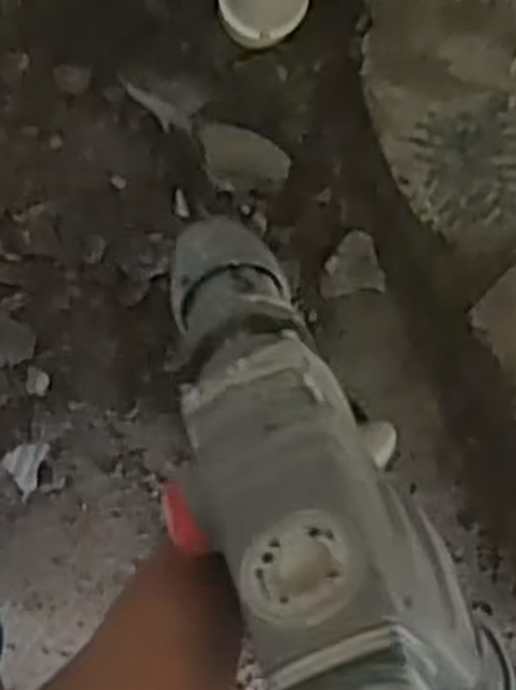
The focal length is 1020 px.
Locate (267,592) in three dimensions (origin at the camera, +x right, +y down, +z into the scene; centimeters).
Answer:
(0.4, 9.3, 37.7)

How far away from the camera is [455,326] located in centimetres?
70.0

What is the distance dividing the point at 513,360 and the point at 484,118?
15.6 centimetres

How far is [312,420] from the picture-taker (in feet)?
1.38

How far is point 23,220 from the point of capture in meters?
0.65

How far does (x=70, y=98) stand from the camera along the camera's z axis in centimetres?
65.3

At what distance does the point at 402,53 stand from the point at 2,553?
413mm

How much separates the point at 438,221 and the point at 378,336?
8.9 cm

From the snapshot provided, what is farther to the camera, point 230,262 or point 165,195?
point 165,195

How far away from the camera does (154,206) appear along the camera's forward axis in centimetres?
67.2

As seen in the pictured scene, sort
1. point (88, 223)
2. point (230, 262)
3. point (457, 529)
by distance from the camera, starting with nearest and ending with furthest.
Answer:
point (230, 262) < point (88, 223) < point (457, 529)

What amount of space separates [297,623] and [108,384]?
330 mm

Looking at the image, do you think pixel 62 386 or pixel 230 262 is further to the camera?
pixel 62 386

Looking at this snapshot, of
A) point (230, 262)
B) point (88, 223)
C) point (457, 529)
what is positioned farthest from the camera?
point (457, 529)

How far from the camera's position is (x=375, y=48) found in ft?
2.26

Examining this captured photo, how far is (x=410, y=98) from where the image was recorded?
0.69 metres

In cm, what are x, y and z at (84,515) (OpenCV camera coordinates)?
(-11.5, 11.2, 65.9)

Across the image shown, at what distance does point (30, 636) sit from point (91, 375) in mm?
177

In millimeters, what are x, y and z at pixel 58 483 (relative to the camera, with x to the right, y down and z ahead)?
(-132, 91, 658)

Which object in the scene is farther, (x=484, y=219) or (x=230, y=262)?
(x=484, y=219)

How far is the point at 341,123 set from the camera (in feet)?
2.34

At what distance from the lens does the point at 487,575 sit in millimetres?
721

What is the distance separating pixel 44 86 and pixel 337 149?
0.20 meters
